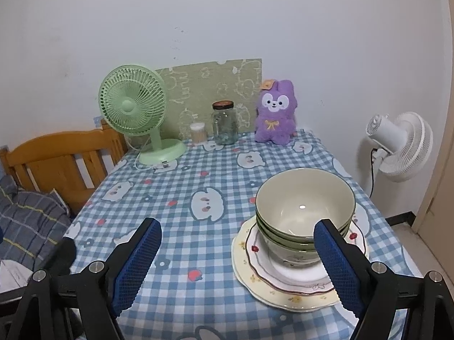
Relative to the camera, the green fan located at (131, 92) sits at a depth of 51.9 cm.
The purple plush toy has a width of 12.0 cm.
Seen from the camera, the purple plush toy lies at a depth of 69.8 cm.
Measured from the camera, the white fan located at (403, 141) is 65.1 cm away.
